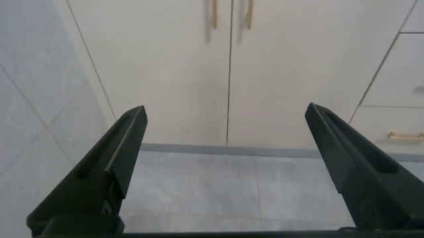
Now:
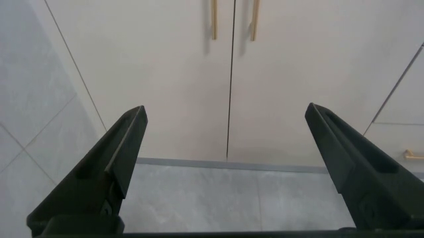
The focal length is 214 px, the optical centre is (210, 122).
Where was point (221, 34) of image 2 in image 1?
[221, 23]
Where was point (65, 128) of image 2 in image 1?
[80, 112]
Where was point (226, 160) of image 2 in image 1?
[226, 144]
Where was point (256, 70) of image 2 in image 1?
[252, 57]
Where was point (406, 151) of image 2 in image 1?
[391, 132]
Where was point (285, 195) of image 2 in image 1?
[282, 177]
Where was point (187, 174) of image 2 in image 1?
[190, 160]
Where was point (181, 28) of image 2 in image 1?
[185, 18]
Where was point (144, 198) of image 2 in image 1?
[150, 182]
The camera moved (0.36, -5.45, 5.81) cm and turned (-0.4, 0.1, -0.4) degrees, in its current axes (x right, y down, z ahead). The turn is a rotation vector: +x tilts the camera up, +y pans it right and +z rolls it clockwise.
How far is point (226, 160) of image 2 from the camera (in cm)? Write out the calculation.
In image 1: (226, 144)
Lens distortion: small
With the camera's turn undone = (226, 144) rotated by (0.4, -0.1, 0.4) degrees = (225, 143)
Parallax in y = 143 - 160 = -17 px
Pixels from centre = 143 - 122 = 21 px
Depth = (focal length * move down - pixels from centre * move ahead) / parallax = (214 * (-5.45) - 21 * 5.81) / (-17) = (-1166.3 - 122.01) / (-17) = -1288.31 / (-17) = 75.8 cm
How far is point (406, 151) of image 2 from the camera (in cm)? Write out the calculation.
In image 1: (391, 132)
Lens distortion: too large to triangulate
Depth by eye ~ 68.5 cm
